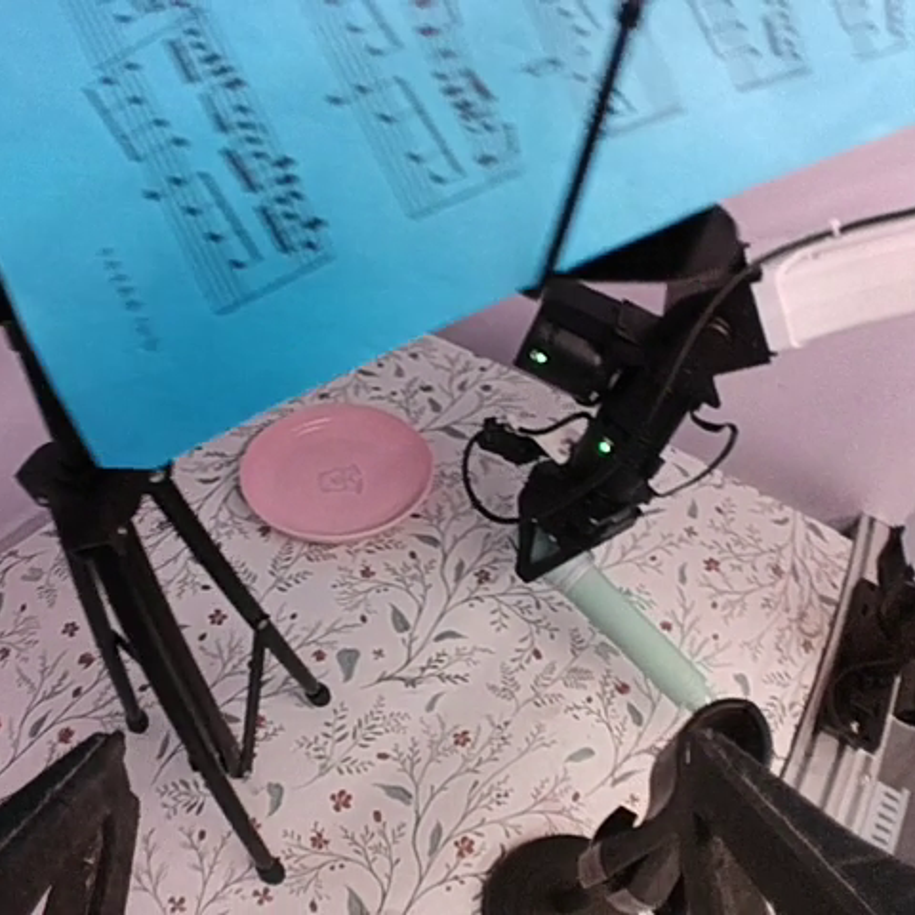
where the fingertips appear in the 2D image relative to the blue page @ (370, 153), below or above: below
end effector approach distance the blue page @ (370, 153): 6.2 centimetres
